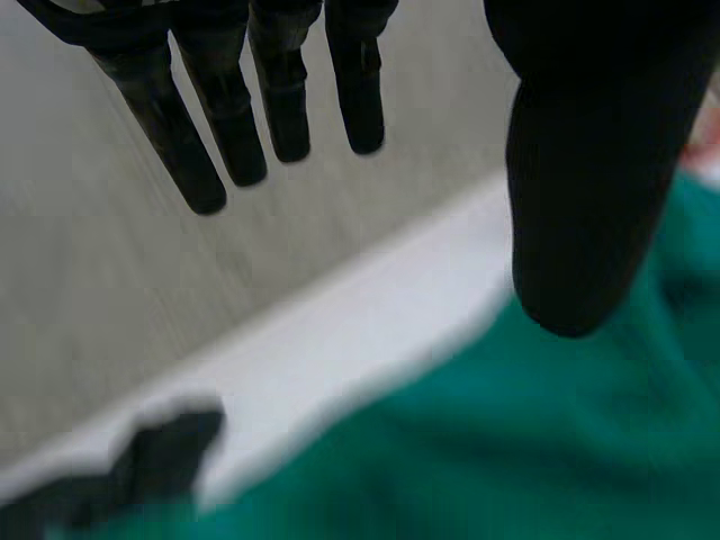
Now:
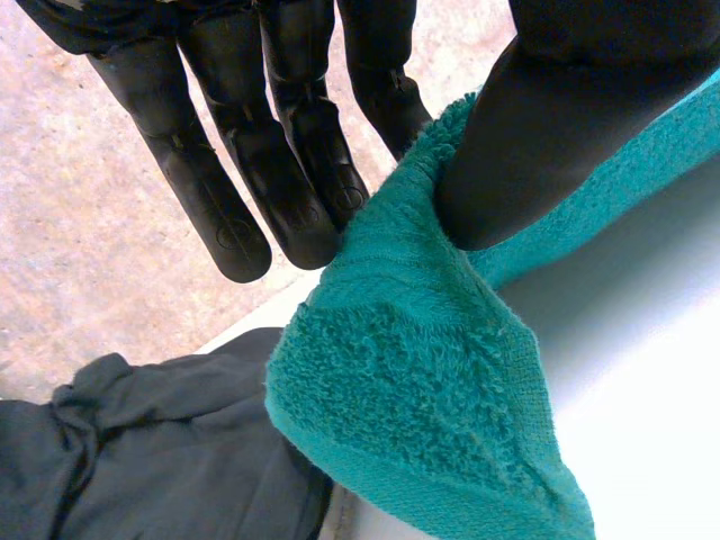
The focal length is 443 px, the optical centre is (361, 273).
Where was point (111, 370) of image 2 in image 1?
out of view
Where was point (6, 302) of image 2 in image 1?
out of view
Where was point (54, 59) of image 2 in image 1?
out of view
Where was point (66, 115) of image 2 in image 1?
out of view
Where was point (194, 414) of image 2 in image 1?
out of view
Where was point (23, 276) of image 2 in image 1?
out of view
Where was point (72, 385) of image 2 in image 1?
out of view
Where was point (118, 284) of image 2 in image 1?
out of view
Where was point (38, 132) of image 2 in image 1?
out of view
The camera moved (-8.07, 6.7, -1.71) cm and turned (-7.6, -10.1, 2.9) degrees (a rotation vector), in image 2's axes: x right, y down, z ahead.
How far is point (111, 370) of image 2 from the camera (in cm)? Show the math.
Match in image 1: out of view, so can't triangulate
Depth by eye ~ 40.0 cm
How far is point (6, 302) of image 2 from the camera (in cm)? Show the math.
Match in image 1: out of view, so can't triangulate
Depth by eye ~ 56.9 cm
